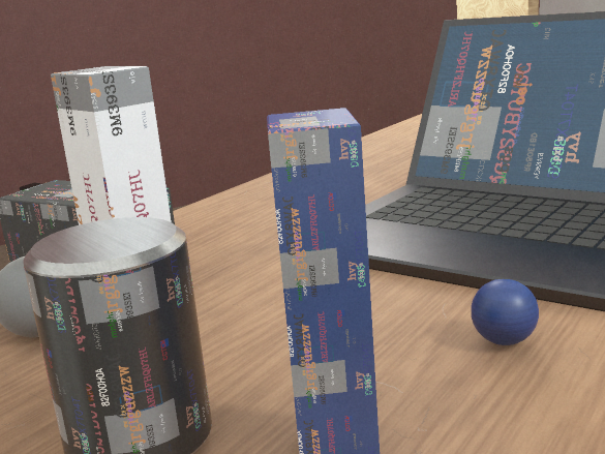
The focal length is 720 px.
Quick check: how far is point (33, 286) from the laptop seen at (578, 158)?

525 millimetres

Find how much deeper the ball seen at (505, 311) is than the can seen at (121, 345) in this image.

99 millimetres

In three-dimensional space, how far apart are the ball seen at (505, 311) and the can seen at (121, 345)?

220 millimetres

Is the laptop seen at (578, 158) or the box seen at (327, 290) the nearer one?

the box

distance from camera to point (558, 270)?

506 millimetres

Out of point (552, 142) and point (396, 175), which one is the farther away?

point (396, 175)

How big is the depth gap between point (517, 159) and point (314, 423)?

394 millimetres

What's the distance from my viewpoint to point (477, 307)?

424 millimetres

